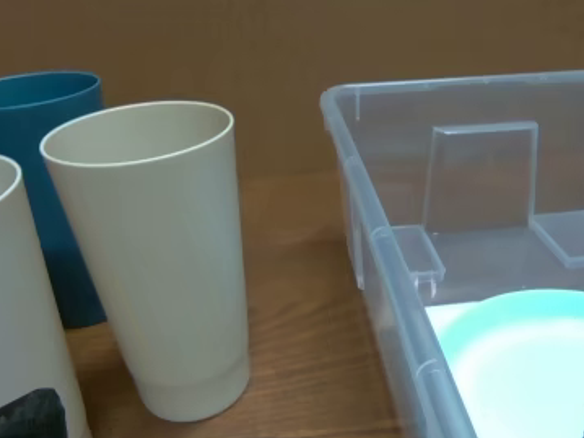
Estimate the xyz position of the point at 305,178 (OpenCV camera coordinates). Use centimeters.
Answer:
(1.6, -4.6, 60.6)

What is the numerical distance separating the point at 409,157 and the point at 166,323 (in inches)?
10.32

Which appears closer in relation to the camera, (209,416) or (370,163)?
(209,416)

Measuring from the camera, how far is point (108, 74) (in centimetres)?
56.6

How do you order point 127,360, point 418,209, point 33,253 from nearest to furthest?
point 33,253 < point 127,360 < point 418,209

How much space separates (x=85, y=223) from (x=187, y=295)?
0.06m

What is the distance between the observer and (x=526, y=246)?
0.45m

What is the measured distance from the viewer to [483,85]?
16.54 inches

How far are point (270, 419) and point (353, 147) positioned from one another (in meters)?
0.17

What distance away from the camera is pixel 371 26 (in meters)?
0.55

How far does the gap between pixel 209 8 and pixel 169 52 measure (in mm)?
61

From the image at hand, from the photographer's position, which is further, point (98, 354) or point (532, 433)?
point (98, 354)

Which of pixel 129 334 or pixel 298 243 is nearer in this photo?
pixel 129 334

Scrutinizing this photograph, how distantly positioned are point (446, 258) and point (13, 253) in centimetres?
33.3

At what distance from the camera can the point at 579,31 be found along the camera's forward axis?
22.19 inches

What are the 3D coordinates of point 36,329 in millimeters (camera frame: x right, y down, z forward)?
(-104, 45, 222)

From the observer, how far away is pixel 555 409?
27.5cm

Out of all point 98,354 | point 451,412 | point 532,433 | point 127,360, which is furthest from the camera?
point 98,354

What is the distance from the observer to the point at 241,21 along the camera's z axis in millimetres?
546

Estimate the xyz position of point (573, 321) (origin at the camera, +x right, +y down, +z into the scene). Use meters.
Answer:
(0.180, 0.066, 0.324)

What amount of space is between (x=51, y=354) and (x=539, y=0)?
563 millimetres

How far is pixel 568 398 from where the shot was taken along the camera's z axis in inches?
11.01

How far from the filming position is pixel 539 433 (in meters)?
0.26
